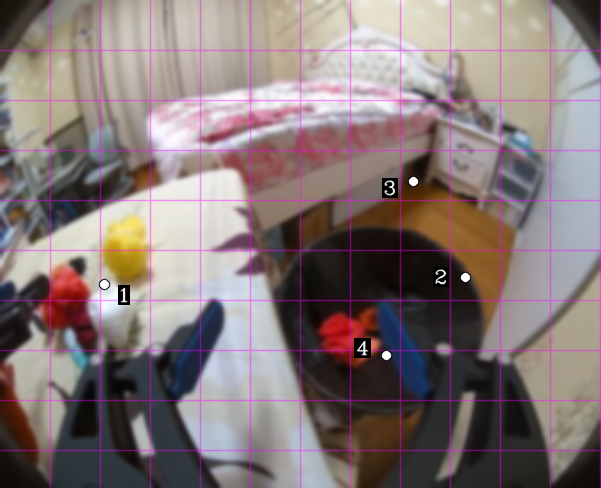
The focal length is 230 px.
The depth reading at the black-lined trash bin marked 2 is 10.4 in.
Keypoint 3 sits 63.8 in from the camera.
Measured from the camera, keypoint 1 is 7.6 in away.
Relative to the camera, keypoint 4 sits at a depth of 11.3 in.
